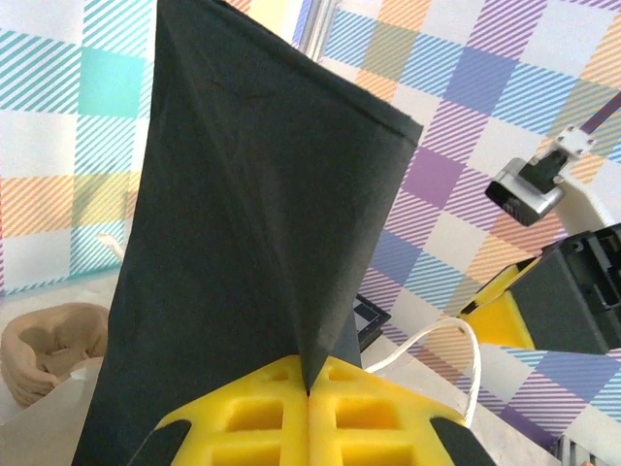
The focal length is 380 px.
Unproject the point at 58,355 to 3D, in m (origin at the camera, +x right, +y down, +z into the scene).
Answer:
(-0.273, 0.135, 0.418)

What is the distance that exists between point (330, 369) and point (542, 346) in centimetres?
18.1

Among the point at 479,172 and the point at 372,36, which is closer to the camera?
the point at 479,172

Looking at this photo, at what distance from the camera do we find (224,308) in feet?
0.335

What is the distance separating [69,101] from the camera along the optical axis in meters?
0.494

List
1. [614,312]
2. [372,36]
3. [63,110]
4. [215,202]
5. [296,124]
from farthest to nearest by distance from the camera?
1. [372,36]
2. [63,110]
3. [614,312]
4. [215,202]
5. [296,124]

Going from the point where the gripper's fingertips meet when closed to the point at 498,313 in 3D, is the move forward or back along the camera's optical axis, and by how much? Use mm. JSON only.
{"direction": "forward", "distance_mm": 127}

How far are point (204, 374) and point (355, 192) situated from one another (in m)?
0.079

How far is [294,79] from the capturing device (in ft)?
0.206

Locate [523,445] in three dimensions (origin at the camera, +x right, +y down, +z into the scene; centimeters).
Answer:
(34.4, 33.2, 59.3)

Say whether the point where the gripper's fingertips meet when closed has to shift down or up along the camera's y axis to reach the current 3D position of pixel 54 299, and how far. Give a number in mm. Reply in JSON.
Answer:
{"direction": "down", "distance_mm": 59}

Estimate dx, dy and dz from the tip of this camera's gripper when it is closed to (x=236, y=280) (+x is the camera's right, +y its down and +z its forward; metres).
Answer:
(-0.018, -0.024, 0.004)

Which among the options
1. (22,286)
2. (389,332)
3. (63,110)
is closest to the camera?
(63,110)

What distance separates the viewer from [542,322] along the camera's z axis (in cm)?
20.8

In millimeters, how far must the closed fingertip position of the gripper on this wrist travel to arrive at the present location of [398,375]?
607

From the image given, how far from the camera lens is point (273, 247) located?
74 millimetres

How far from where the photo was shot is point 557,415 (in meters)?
0.645

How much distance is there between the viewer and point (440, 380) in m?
0.667

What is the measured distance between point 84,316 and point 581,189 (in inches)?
19.30

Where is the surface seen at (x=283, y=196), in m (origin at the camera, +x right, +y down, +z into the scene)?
(-0.004, -0.007, 0.067)

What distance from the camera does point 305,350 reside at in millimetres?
72

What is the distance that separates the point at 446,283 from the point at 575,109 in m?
0.348

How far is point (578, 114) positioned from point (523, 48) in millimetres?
132

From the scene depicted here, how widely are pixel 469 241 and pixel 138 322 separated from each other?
2.154 feet

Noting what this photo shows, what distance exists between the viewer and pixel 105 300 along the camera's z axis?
0.578 metres
